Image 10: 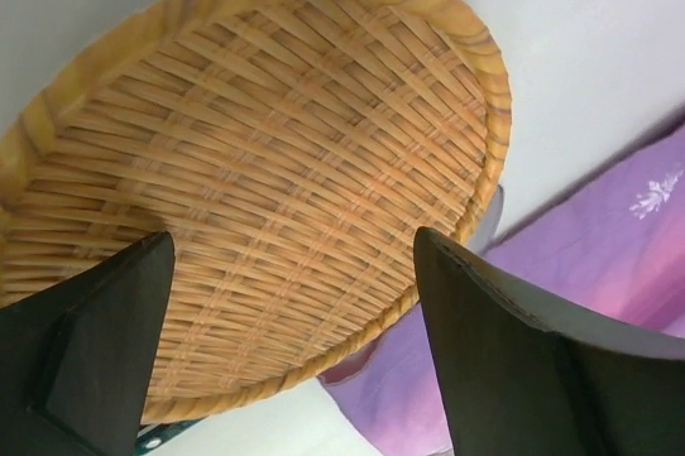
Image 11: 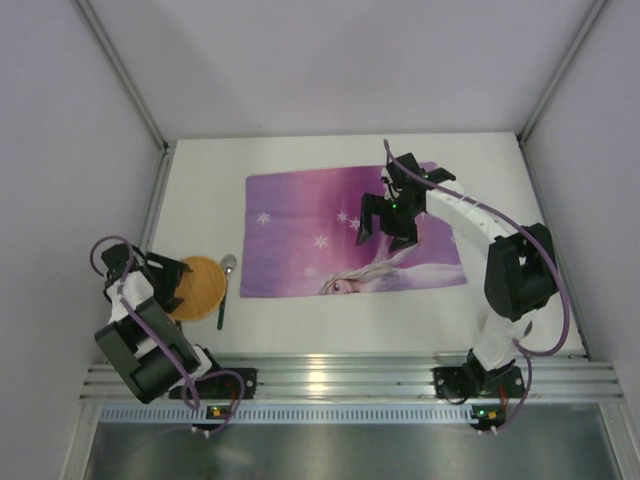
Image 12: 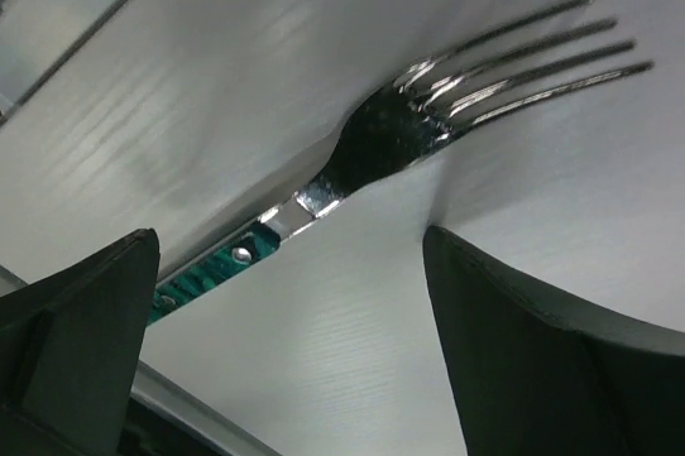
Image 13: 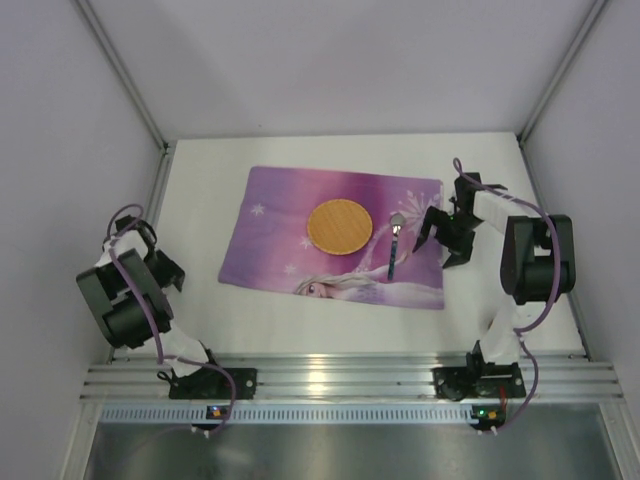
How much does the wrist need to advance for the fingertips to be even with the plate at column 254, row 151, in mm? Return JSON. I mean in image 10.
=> {"answer_mm": 16}
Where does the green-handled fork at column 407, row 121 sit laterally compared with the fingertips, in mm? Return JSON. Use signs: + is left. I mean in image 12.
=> {"left_mm": -29}
